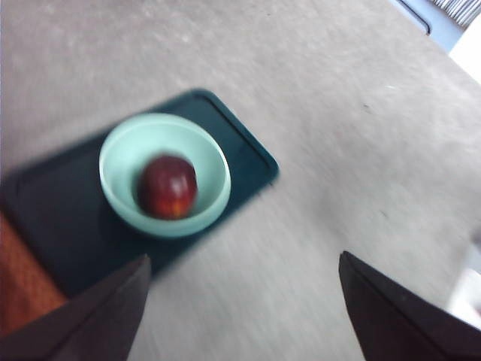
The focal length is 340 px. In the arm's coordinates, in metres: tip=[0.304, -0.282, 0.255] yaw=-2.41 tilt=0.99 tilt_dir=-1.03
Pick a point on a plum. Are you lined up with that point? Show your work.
Plum: at (167, 186)
Spot straight below the gripper: (173, 356)
Error right in the image ≈ -0.030 m
Error up in the image ≈ 0.132 m
Image right, in the arm's axes = (cos(yaw), sin(yaw)) = (cos(-2.41), sin(-2.41)) = (-0.744, -0.668)
Image up, in the arm's axes = (-sin(yaw), cos(yaw)) = (0.668, -0.744)
Move = error right · image right + error up · image up = -0.030 · (-0.744, -0.668) + 0.132 · (0.668, -0.744) = (0.110, -0.078) m
Goal = tip + move = (0.304, -0.282) + (0.110, -0.078) = (0.414, -0.360) m
Distance to move = √(0.110² + (-0.078)²) = 0.135 m
Lined up (within 0.02 m)? 0.135 ≥ 0.02, so no
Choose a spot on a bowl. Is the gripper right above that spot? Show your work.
Bowl: at (215, 162)
Spot straight below the gripper: (173, 356)
Error right in the image ≈ 0.017 m
Error up in the image ≈ 0.180 m
Image right, in the arm's axes = (cos(yaw), sin(yaw)) = (cos(-2.41), sin(-2.41)) = (-0.744, -0.668)
Image up, in the arm's axes = (-sin(yaw), cos(yaw)) = (0.668, -0.744)
Move = error right · image right + error up · image up = 0.017 · (-0.744, -0.668) + 0.180 · (0.668, -0.744) = (0.108, -0.145) m
Goal = tip + move = (0.304, -0.282) + (0.108, -0.145) = (0.412, -0.427) m
Distance to move = √(0.108² + (-0.145)²) = 0.181 m
Lined up (within 0.02 m)? 0.181 ≥ 0.02, so no
